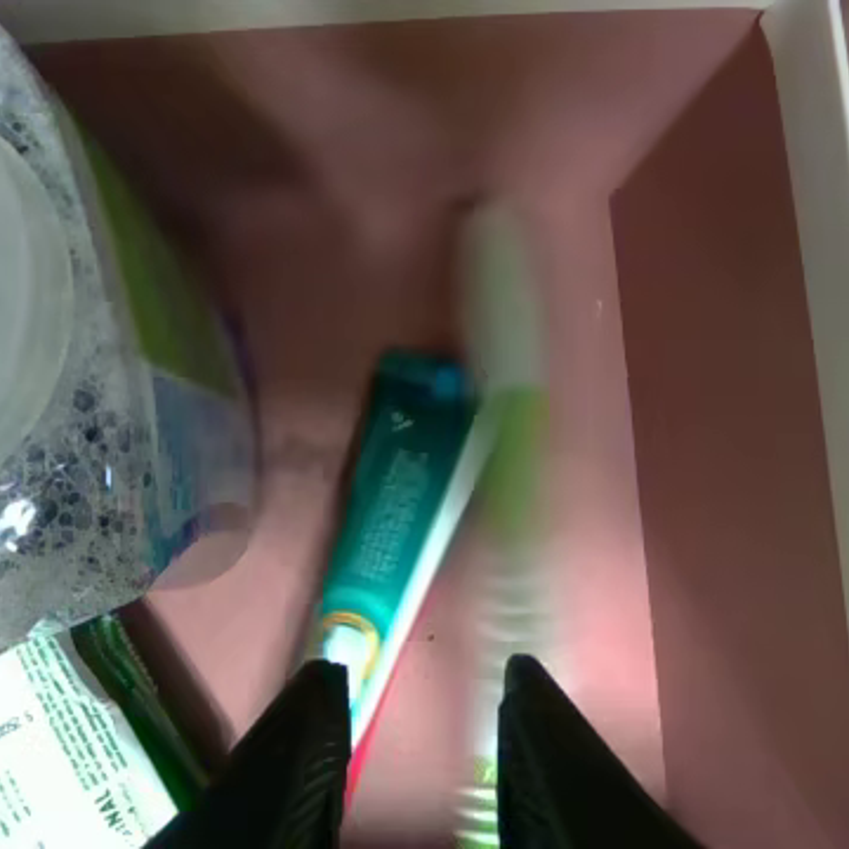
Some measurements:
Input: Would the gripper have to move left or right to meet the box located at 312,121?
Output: Left.
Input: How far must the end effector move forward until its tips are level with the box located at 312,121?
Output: Roughly 13.1 centimeters.
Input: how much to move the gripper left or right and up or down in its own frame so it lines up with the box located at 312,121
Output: 2.2 centimeters to the left / 5.7 centimeters up.
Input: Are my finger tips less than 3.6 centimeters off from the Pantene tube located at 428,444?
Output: No.
